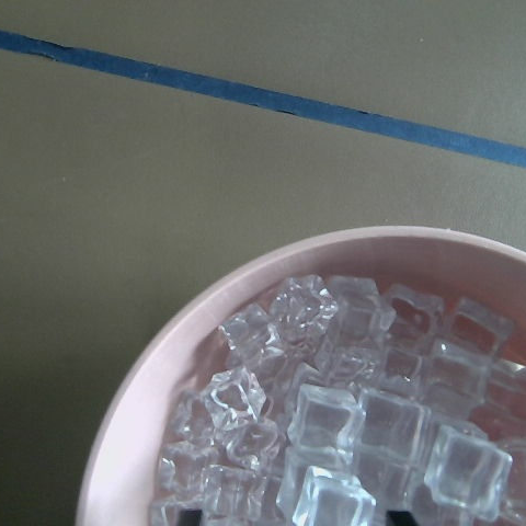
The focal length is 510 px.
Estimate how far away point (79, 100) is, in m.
0.269
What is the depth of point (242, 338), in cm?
20.5
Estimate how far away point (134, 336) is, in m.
0.260
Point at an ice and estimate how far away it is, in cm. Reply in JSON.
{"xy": [466, 476], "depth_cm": 18.8}
